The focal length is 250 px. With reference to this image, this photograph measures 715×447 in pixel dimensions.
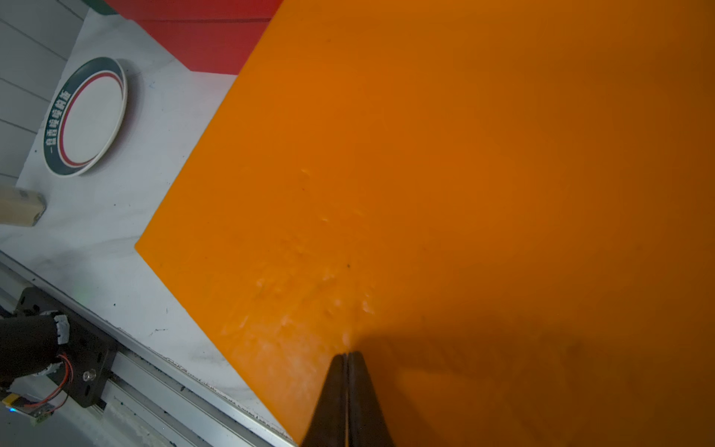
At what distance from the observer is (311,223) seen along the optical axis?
0.356 feet

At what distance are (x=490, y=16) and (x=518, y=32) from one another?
14 millimetres

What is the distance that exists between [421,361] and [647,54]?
4.87 inches

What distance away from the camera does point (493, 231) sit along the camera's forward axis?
0.286 feet

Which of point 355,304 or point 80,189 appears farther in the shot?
point 80,189

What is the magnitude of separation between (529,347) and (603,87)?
8.5 cm

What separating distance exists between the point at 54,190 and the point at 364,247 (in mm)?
561

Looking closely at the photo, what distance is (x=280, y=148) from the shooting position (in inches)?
4.79

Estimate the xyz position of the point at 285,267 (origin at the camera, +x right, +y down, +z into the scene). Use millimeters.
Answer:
(-28, 18, 108)

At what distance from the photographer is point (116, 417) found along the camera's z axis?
273 mm

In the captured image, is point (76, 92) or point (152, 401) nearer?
point (152, 401)

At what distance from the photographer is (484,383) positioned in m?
0.08

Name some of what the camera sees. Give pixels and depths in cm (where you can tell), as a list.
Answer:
- round plate (84, 116): 39.9 cm
- orange lid (464, 193): 9.3 cm
- small wooden block (19, 206)

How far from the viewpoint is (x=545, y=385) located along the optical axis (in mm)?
76

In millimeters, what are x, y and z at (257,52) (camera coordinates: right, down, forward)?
(-52, -90, 141)

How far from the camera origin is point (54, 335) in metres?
0.28

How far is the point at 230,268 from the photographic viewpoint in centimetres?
11.6

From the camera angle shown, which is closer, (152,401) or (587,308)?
(587,308)
